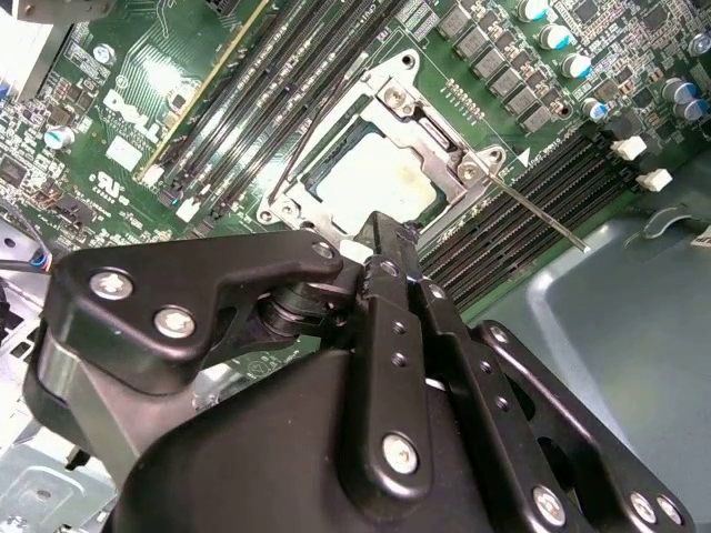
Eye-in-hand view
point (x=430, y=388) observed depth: 9 centimetres
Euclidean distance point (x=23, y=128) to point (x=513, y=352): 22 centimetres
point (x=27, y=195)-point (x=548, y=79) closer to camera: Point (x=548, y=79)
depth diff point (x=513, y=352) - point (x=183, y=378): 4 centimetres
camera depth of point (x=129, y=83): 18 centimetres
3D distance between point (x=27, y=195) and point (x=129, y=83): 8 centimetres
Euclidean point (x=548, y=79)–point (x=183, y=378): 18 centimetres
